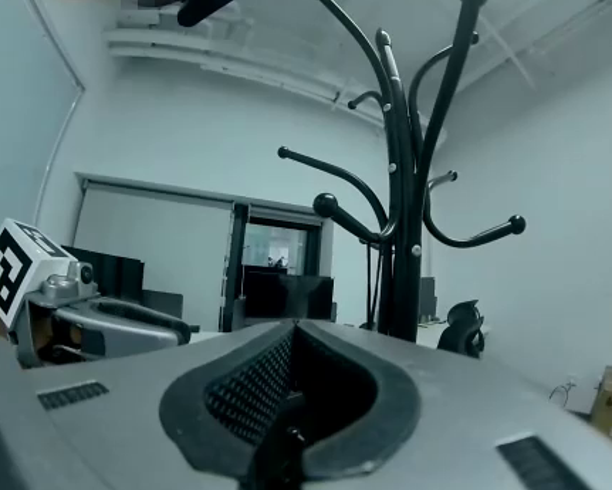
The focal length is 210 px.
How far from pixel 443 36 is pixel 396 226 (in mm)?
2831

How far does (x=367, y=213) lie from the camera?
6.882 ft

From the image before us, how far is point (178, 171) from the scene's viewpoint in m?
1.45

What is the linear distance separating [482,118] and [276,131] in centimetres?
226.0

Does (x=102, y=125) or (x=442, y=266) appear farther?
(x=442, y=266)

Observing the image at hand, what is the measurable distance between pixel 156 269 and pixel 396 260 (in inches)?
70.56

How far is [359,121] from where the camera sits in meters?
2.12

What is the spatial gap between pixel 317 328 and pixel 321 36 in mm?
2587

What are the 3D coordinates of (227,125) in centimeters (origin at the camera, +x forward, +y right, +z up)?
(158.6, -67.3, 101.2)

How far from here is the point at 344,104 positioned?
5.864ft

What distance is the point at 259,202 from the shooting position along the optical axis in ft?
5.68

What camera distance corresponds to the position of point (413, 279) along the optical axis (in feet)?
0.75

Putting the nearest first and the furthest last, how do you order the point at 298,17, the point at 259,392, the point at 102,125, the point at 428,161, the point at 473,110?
the point at 259,392 < the point at 428,161 < the point at 102,125 < the point at 298,17 < the point at 473,110

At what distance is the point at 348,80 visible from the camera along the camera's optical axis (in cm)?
150.5

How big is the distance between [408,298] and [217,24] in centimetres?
231.6

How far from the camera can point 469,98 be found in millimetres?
1827

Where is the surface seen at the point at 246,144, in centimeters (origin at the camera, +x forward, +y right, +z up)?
(164.2, -50.7, 84.8)

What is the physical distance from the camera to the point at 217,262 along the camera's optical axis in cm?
167.9

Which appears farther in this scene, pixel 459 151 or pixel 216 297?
pixel 459 151

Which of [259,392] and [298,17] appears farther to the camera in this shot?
[298,17]

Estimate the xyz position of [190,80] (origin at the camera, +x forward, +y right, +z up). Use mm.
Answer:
(1456, -1063, 1486)

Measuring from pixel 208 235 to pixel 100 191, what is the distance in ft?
3.37

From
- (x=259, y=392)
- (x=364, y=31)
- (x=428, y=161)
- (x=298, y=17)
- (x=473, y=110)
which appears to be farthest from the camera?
(x=473, y=110)
